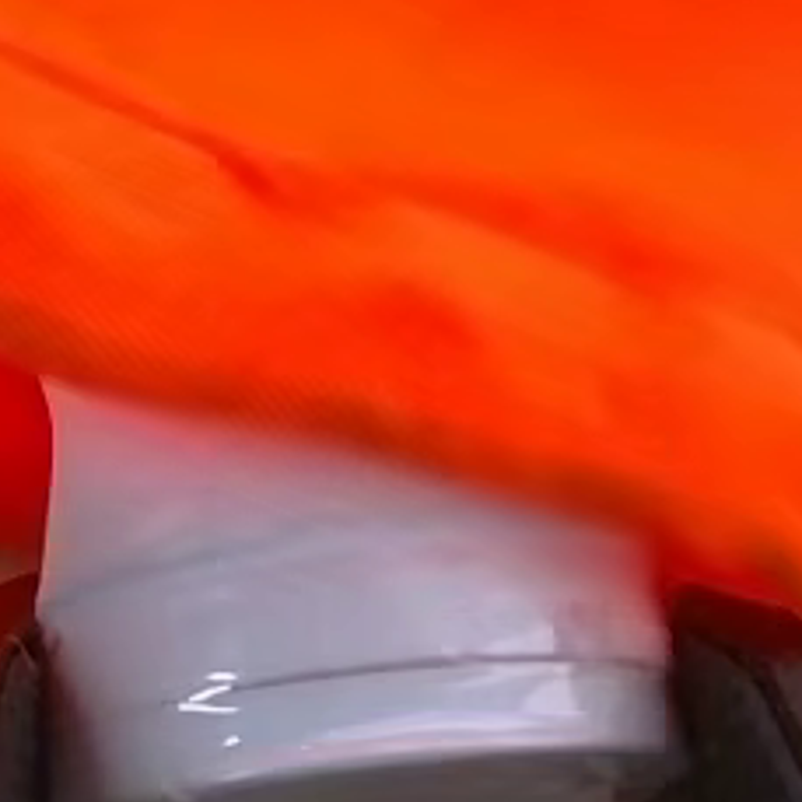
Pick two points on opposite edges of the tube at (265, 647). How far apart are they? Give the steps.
Real size ≈ 3.5 cm
Edges: (44, 625), (664, 689)
Size in pixels = √((664 − 44)² + (689 − 625)²) = 623 px
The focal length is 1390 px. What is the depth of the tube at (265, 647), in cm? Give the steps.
Depth = focal length × real size ÷ size in pixels = 1390 × 3.5 ÷ 623 = 7.8 cm
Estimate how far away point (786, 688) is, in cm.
7.3
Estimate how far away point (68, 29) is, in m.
0.076
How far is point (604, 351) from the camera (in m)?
0.080
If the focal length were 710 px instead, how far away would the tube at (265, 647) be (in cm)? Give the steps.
Depth = focal length × real size ÷ size in pixels = 710 × 3.5 ÷ 623 = 4.0 cm
